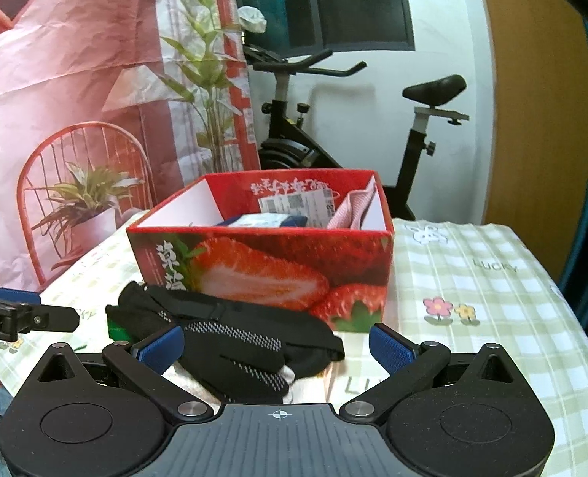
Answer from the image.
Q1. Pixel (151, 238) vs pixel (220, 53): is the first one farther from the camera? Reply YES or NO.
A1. NO

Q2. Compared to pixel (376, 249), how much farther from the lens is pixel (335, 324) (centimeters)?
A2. 5.4 cm

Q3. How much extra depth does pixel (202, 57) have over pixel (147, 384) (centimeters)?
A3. 74.6 cm

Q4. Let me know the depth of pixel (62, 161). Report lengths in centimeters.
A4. 50.8 cm

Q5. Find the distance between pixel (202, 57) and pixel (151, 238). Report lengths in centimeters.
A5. 81.9 cm

